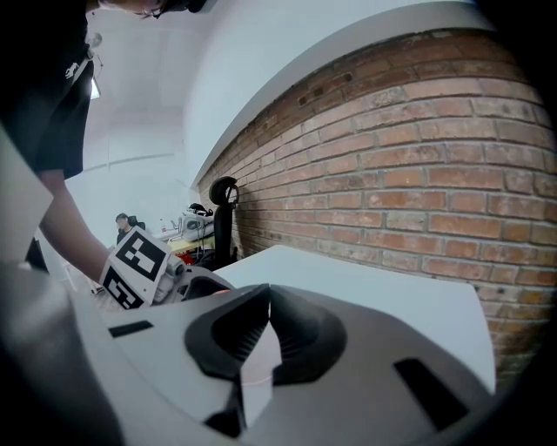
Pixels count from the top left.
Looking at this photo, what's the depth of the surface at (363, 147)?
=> 306 mm.
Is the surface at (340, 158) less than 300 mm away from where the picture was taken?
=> No.
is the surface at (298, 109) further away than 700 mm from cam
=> No.
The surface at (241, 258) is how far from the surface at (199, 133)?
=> 1233 mm.
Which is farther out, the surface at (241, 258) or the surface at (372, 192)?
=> The surface at (241, 258).
